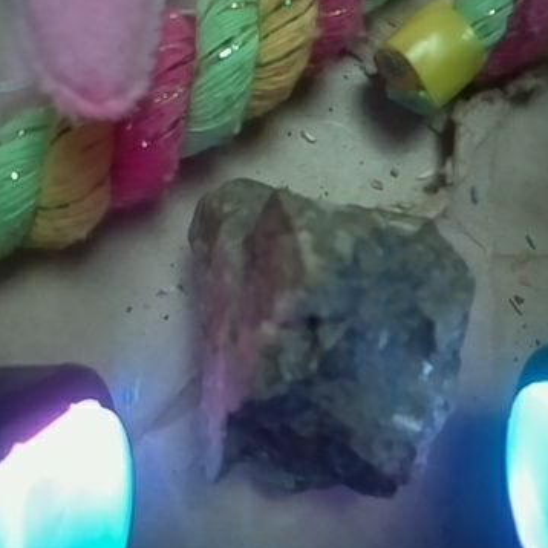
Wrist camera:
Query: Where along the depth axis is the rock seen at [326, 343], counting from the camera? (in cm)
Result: That's 4.7 centimeters.
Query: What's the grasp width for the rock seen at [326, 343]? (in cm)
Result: Approximately 3.0 centimeters.
